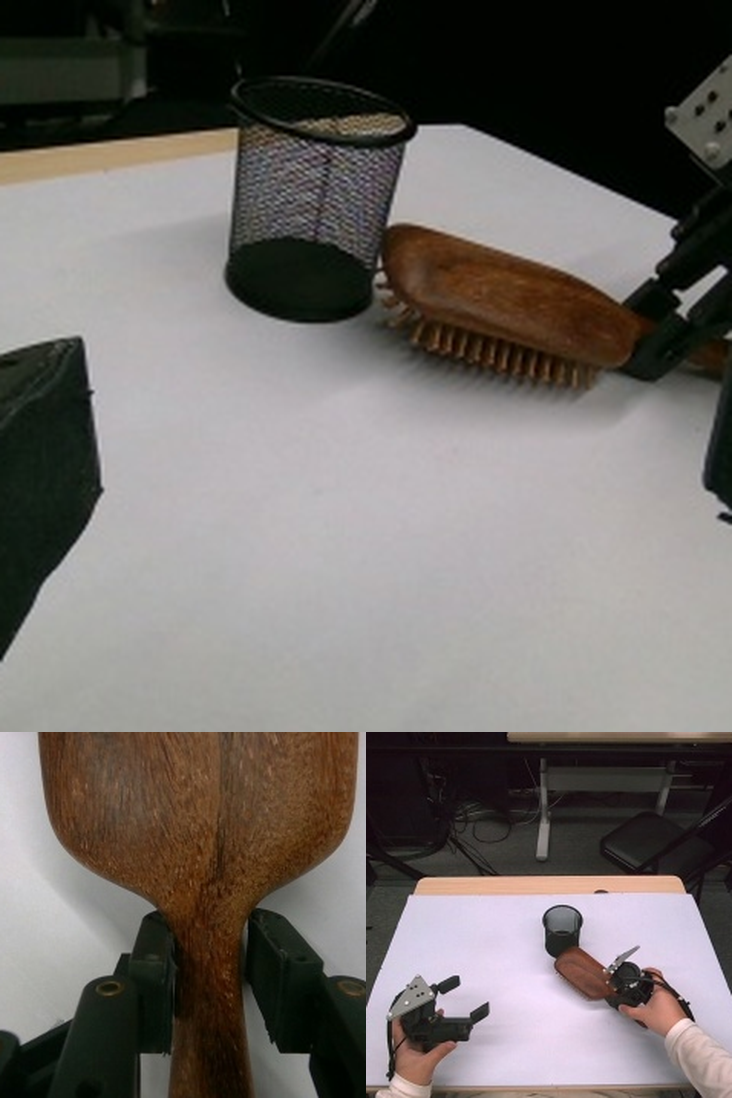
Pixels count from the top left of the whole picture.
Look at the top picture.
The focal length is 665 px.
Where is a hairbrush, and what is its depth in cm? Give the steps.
Location: (507, 297)
Edge pixels: (380, 274), (630, 351)
Span in pixels = √((630 − 380)² + (351 − 274)²) = 262 px
Physical span ≈ 13.0 cm
Depth = focal length × physical span / span in pixels = 665 × 13.0 / 262 = 33.0 cm
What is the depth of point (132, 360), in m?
0.30
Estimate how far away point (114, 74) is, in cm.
168.6
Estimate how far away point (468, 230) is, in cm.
47.7
